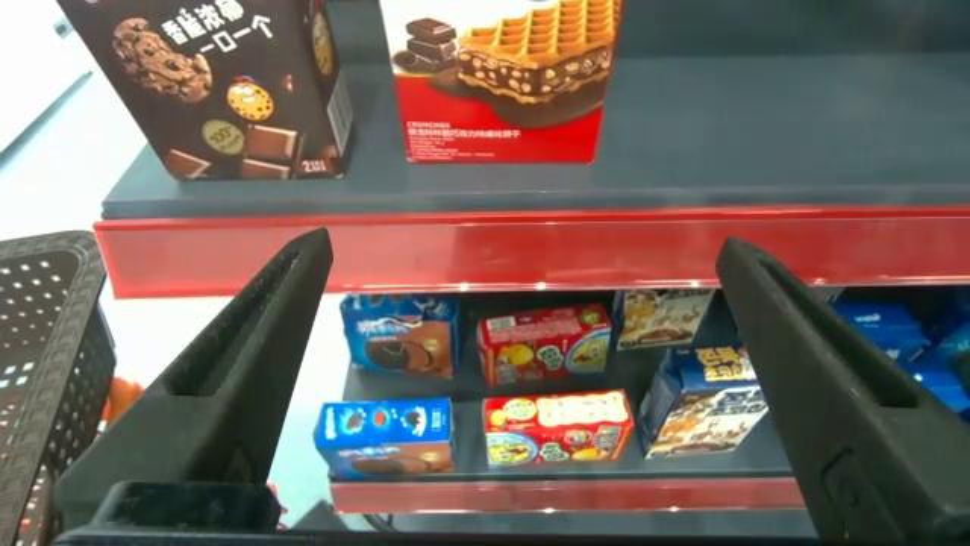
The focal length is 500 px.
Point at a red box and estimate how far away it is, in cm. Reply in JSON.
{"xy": [550, 426], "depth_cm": 48.0}
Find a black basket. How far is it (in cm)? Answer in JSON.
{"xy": [41, 423], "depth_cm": 22.8}
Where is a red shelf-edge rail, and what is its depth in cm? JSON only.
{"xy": [846, 244], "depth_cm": 23.3}
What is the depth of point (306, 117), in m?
0.221
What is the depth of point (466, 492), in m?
0.525
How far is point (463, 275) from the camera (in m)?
0.239
